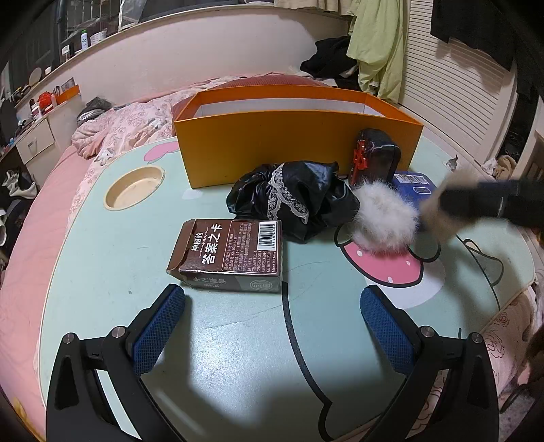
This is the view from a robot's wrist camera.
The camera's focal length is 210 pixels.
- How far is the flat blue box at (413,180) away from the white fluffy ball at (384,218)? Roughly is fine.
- Just about 8 cm.
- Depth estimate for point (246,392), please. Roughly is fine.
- The depth is 8 cm.
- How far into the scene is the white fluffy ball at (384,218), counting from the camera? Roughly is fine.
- 13 cm or so.
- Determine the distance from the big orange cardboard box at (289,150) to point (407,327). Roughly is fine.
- roughly 15 cm
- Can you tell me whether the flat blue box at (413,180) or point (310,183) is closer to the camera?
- That's point (310,183).
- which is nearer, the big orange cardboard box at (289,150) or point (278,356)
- Point (278,356).
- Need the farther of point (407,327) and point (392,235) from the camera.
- Looks like point (392,235).
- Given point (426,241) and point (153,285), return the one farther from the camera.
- I'd go with point (426,241).
